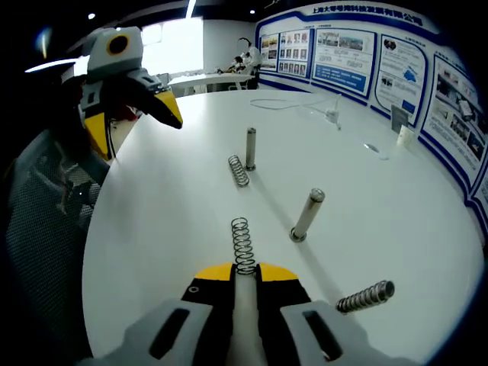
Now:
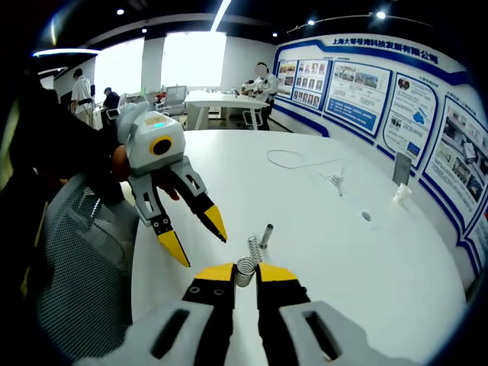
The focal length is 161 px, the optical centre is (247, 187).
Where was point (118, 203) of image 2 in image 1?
[87, 158]
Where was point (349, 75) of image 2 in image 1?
[333, 40]
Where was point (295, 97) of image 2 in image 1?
[281, 69]
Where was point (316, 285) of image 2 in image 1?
[331, 211]
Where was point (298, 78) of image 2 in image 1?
[281, 50]
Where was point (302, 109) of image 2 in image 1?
[289, 79]
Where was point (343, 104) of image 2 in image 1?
[330, 69]
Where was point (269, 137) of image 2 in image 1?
[254, 93]
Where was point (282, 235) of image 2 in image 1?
[273, 156]
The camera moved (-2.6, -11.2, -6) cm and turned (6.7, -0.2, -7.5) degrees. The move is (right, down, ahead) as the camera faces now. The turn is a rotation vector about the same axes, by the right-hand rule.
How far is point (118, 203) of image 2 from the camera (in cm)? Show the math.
Same point in image 1: (87, 158)
Lens distortion: too large to triangulate
Estimated depth ≈ 25.2 cm
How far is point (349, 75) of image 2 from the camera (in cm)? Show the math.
Same point in image 1: (333, 40)
Lens distortion: too large to triangulate
Estimated depth ≈ 168.3 cm
